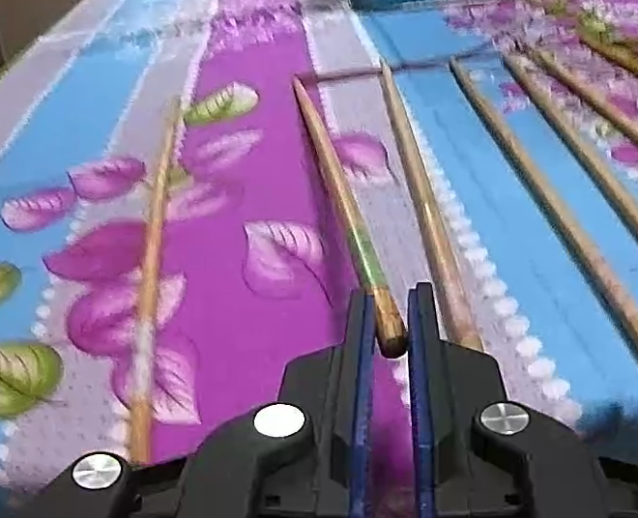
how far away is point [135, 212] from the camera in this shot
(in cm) 24.4
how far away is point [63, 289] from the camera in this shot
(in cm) 20.8
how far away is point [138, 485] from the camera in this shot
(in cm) 7.1
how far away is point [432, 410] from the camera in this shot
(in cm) 8.4
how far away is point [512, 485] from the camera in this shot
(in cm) 7.0
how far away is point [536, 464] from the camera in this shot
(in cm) 6.7
